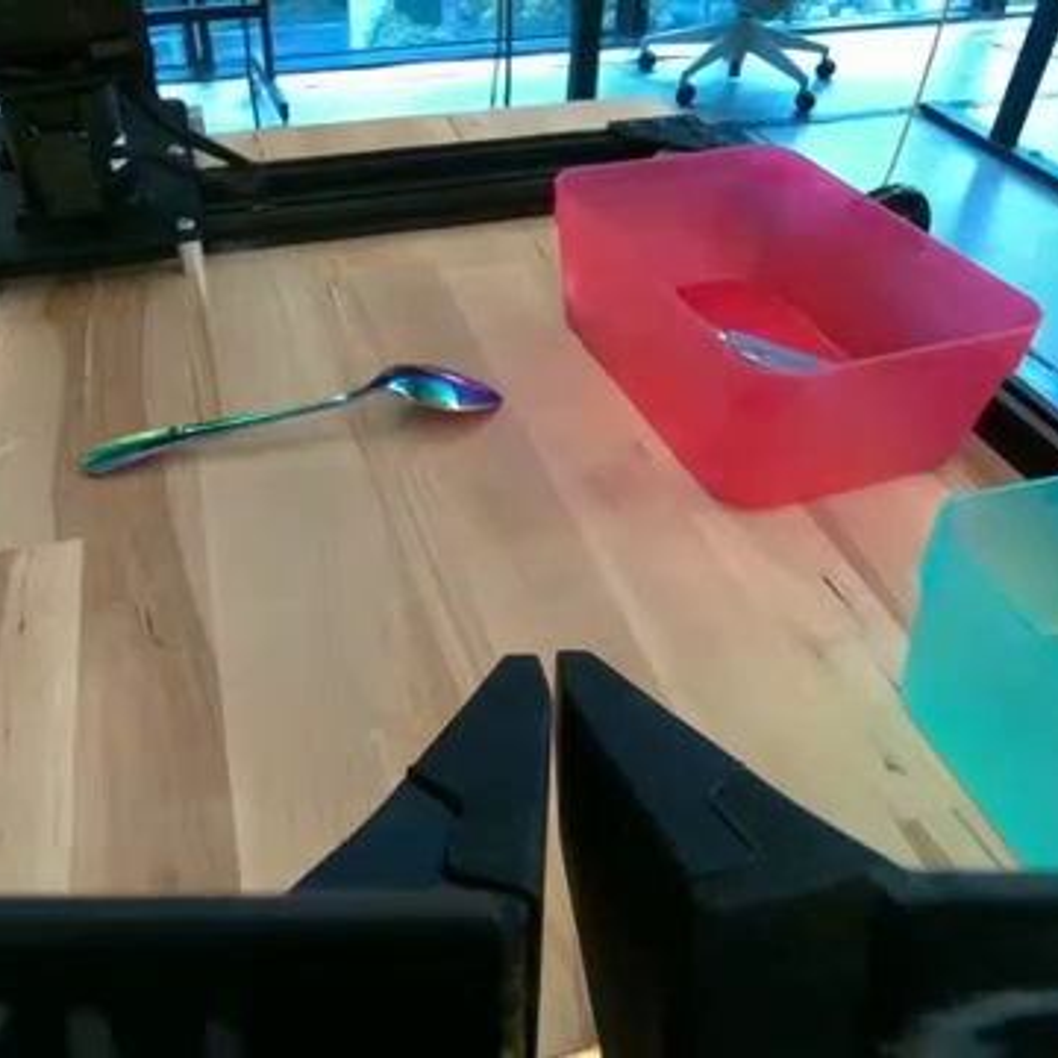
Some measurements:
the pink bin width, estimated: 19.7 cm
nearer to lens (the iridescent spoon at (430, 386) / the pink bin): The iridescent spoon
